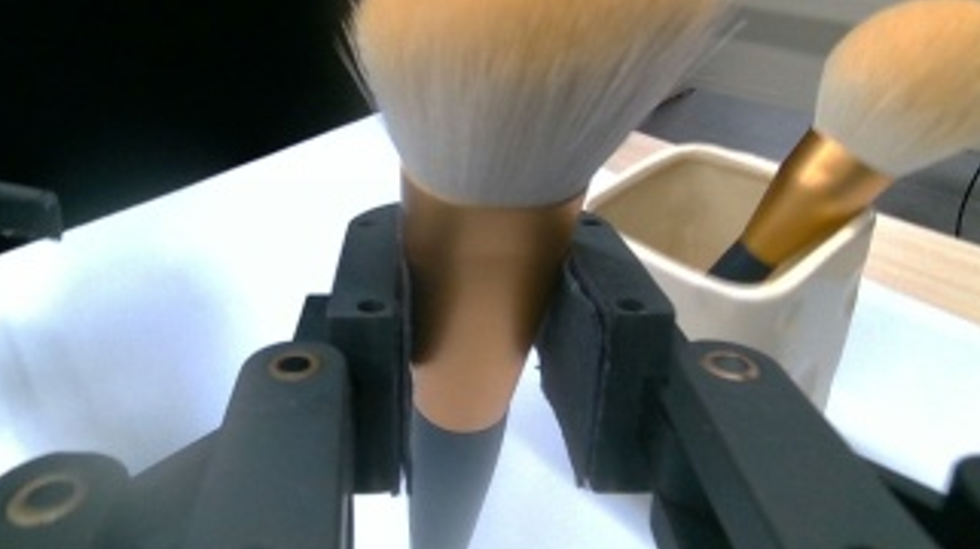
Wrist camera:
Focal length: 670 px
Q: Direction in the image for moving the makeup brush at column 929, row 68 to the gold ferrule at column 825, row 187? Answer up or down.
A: down
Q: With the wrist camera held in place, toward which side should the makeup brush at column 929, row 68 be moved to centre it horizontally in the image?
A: left
